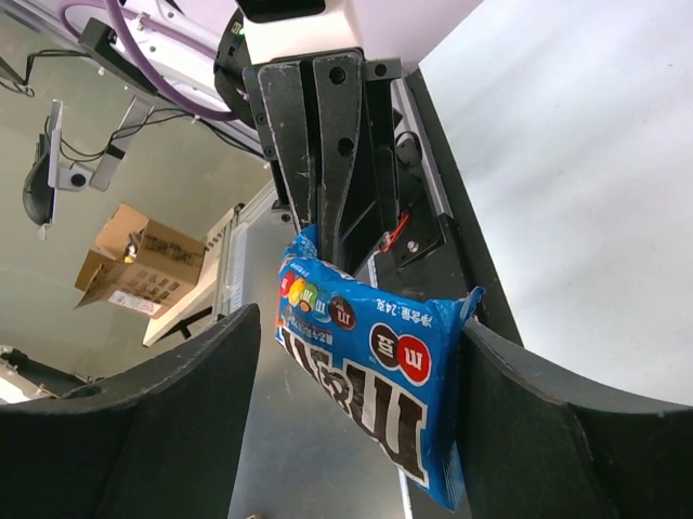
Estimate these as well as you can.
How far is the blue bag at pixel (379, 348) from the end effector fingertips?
32 millimeters in a straight line.
